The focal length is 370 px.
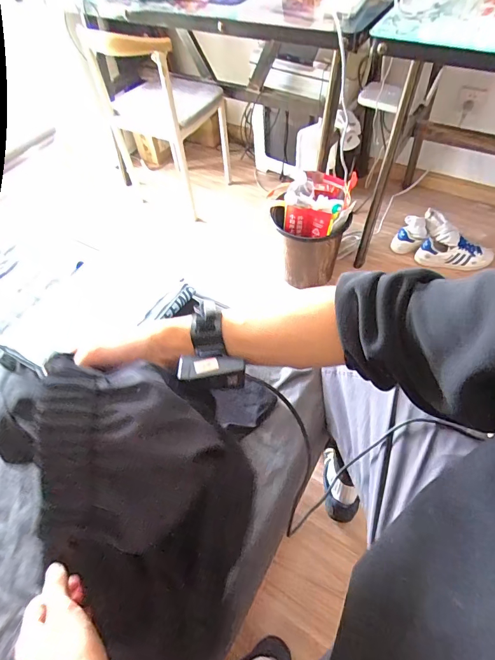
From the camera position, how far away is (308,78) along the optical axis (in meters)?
1.450

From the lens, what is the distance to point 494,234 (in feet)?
4.743

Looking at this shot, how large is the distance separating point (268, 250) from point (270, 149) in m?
0.592

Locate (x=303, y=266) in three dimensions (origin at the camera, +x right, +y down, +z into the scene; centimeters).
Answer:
(19.1, -22.0, 128.2)

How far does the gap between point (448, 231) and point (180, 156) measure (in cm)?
109.9

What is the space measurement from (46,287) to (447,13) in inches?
46.09

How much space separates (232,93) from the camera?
1.584m

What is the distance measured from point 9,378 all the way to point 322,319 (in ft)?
2.136

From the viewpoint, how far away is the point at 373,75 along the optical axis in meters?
1.298

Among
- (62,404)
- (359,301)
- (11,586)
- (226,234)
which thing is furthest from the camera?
(226,234)

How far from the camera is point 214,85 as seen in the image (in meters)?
1.638

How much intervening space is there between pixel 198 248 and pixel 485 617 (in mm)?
1550

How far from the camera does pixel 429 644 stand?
33.4 centimetres

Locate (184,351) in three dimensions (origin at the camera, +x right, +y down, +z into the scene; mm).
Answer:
(-72, 25, 430)

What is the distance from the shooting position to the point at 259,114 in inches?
66.18

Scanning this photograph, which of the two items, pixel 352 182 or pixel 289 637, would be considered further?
pixel 352 182

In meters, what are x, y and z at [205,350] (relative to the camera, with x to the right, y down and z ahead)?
(-0.046, 0.023, 0.407)

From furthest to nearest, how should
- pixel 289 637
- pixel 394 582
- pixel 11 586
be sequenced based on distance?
pixel 289 637, pixel 11 586, pixel 394 582

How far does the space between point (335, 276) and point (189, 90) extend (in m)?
1.071

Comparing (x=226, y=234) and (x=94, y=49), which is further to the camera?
(x=226, y=234)

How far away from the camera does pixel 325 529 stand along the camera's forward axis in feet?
3.119

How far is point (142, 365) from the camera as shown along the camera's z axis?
1.215 feet

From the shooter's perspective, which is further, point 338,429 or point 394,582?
point 338,429
